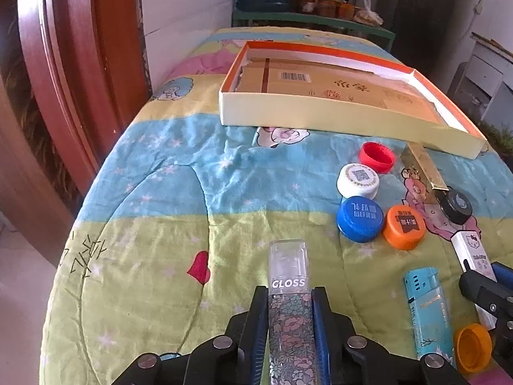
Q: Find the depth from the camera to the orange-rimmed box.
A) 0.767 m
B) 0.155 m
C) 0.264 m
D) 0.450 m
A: C
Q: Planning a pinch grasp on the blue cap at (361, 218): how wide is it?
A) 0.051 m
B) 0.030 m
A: B
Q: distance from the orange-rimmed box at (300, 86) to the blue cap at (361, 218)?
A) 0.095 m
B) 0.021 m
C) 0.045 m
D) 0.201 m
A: D
